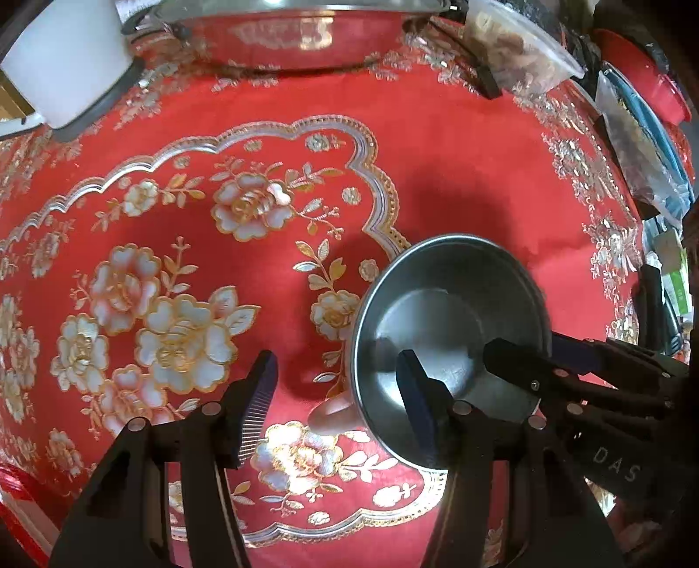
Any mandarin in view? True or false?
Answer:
false
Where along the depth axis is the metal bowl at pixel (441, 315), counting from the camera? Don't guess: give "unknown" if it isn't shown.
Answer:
13.7cm
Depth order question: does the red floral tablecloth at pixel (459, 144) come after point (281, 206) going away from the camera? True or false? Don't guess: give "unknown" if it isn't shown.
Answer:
true
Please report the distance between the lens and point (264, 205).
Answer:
14.7cm
